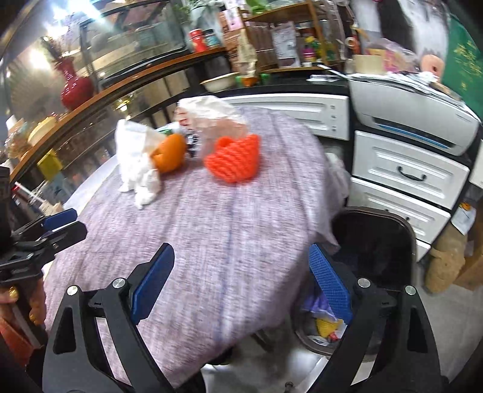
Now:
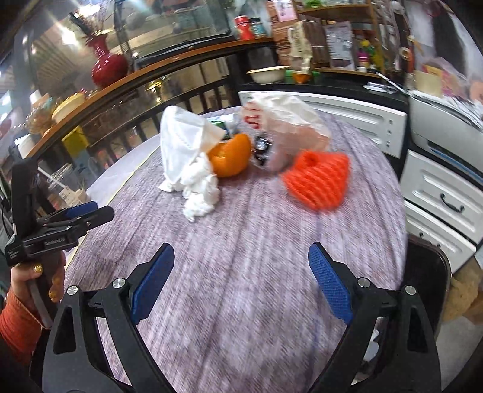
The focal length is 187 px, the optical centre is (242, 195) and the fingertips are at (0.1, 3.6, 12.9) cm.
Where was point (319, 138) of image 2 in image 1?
[237, 126]
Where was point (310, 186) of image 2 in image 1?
[222, 163]
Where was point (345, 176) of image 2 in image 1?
[255, 151]
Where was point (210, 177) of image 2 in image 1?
[151, 171]
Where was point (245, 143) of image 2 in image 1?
[177, 141]
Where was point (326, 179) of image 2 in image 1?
[235, 155]
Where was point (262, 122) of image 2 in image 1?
[189, 122]
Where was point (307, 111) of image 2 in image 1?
[225, 106]
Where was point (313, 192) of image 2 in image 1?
[225, 168]
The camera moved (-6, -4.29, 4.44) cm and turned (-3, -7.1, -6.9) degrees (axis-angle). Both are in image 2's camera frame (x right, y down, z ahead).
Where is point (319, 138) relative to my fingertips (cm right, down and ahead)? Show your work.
In image 1: (237, 126)
Lens distortion: too large to triangulate
Depth by eye ≈ 21.5 cm
Right of the camera ≈ 9.8 cm
Down from the camera ≈ -7.4 cm
Offset = (right, down, depth) - fingertips = (9.8, -7.4, 21.5) - (0.1, 3.6, 12.9) = (9.7, -11.0, 8.6) cm
Is that point where the fingertips would close? no
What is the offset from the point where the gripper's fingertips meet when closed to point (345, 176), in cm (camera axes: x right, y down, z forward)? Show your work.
In image 1: (255, 151)
Lens distortion: too large to triangulate
Depth by eye ≈ 17.4 cm
Right of the camera ≈ 10.9 cm
Down from the camera ≈ -2.0 cm
Offset = (right, down, depth) - fingertips = (10.9, -2.0, 17.4) - (0.1, 3.6, 12.9) = (10.8, -5.6, 4.5) cm
Is that point where the fingertips would close? no
